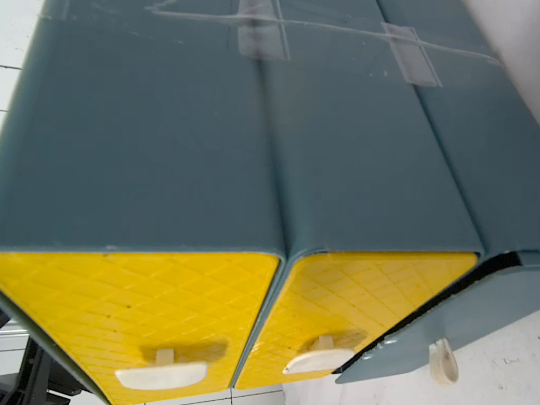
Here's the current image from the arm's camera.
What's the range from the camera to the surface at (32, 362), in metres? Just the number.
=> 0.222
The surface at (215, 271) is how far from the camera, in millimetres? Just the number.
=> 105
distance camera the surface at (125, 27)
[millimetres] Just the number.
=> 139
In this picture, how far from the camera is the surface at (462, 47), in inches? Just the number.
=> 7.8
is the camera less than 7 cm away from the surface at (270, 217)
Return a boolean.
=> false
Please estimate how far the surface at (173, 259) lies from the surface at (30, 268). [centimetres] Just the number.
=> 3.3
